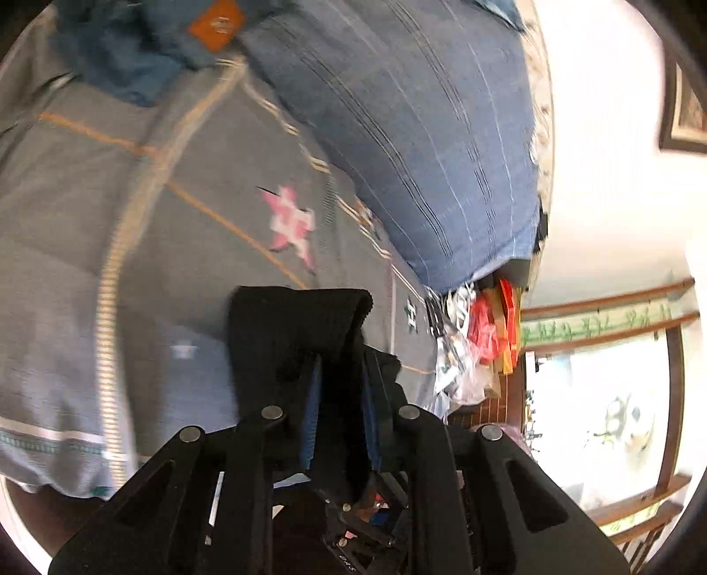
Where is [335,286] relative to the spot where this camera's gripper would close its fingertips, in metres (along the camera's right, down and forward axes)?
(-0.008, -0.039, 0.231)

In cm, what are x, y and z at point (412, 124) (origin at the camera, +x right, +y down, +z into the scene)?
(12.2, -28.5, 39.4)

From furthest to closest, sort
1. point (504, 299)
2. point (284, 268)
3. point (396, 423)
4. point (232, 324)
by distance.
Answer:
point (504, 299) > point (284, 268) > point (232, 324) > point (396, 423)

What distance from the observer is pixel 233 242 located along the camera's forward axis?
0.748 ft

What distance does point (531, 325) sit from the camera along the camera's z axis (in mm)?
1416

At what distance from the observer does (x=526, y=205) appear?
63.3cm

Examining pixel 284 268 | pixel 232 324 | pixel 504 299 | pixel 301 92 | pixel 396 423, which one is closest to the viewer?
pixel 396 423

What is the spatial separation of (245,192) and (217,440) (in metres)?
0.236

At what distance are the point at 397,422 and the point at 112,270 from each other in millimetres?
185

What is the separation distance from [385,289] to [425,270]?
34.6 cm

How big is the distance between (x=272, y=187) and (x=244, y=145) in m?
0.059

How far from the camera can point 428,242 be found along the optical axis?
2.245 feet

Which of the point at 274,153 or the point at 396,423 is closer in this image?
the point at 396,423

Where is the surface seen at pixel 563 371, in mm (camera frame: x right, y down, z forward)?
(1386, 506, 1218)

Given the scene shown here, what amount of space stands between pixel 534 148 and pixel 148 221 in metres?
0.754

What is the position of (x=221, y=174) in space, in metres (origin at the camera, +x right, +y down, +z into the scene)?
(-0.112, -0.108, 0.220)

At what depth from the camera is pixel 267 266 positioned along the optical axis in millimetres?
262

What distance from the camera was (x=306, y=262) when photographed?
0.316 metres

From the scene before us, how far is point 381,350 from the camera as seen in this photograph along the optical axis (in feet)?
1.519

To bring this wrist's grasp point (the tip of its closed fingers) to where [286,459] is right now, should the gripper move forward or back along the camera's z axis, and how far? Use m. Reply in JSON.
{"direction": "back", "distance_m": 0.068}

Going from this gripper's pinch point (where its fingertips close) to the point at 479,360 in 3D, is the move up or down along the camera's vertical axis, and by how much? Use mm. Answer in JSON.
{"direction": "down", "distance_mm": 232}

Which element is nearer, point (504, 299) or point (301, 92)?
point (301, 92)

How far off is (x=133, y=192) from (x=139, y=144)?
46 mm

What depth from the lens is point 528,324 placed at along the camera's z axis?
143.0 centimetres

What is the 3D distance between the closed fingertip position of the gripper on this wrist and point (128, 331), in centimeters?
13.9

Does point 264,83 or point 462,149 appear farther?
point 462,149

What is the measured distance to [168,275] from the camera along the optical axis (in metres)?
0.171
